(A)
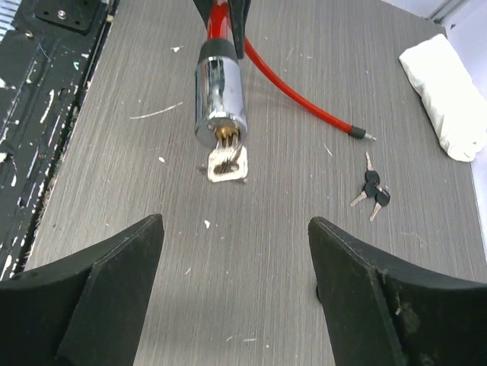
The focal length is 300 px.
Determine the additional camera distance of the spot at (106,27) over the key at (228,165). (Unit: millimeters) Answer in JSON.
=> {"result_mm": 315}
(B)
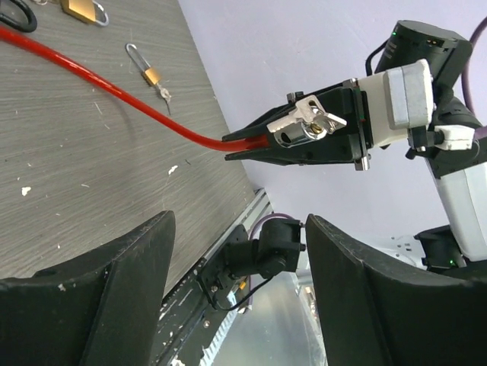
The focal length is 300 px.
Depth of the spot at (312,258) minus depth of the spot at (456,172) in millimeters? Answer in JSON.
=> {"result_mm": -201}
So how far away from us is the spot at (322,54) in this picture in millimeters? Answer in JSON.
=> {"result_mm": 684}
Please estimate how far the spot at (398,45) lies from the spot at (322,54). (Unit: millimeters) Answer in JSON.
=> {"result_mm": 445}
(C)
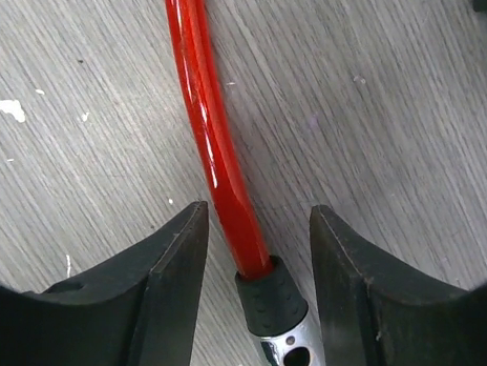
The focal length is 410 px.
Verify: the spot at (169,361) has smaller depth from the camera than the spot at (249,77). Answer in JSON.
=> {"result": true}
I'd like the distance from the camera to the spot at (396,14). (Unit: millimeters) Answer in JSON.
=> {"result_mm": 143}
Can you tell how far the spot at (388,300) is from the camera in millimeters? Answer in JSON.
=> {"result_mm": 60}
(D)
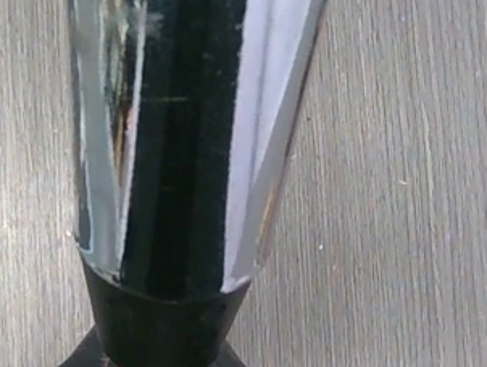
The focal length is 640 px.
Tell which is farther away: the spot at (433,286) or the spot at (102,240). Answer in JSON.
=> {"result": "spot at (433,286)"}
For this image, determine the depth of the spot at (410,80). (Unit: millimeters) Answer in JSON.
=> {"result_mm": 327}
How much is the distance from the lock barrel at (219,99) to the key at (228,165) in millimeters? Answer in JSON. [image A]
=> {"result_mm": 30}
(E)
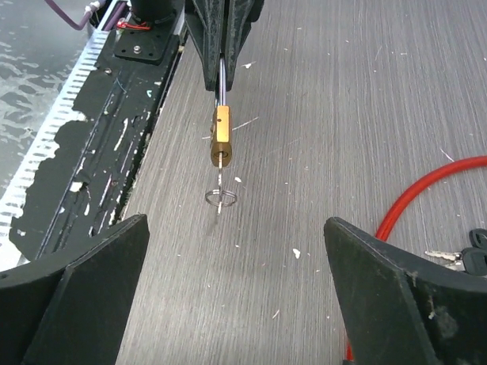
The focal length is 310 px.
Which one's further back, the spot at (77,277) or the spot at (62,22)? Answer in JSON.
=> {"result": "spot at (62,22)"}
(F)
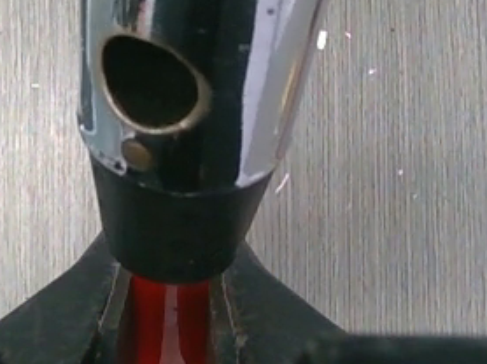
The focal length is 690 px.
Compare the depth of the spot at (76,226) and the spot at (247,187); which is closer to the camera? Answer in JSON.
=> {"result": "spot at (247,187)"}
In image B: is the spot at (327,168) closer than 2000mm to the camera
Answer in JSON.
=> {"result": true}
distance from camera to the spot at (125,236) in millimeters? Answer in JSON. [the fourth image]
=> {"result_mm": 70}
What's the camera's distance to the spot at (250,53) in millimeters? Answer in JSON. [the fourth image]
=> {"result_mm": 57}
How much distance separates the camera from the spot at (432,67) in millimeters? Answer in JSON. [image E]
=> {"result_mm": 473}
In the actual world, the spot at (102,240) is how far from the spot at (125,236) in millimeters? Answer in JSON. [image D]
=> {"result_mm": 4}
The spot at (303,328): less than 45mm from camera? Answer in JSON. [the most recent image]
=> {"result": false}
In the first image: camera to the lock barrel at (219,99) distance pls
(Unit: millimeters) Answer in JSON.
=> {"result_mm": 133}
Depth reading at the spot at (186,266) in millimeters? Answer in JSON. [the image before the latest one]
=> {"result_mm": 315}
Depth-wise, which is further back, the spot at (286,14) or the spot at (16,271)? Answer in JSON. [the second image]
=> {"result": "spot at (286,14)"}
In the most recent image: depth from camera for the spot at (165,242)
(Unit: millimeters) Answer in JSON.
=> {"result_mm": 84}
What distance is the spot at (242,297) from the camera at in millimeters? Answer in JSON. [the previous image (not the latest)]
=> {"result_mm": 304}
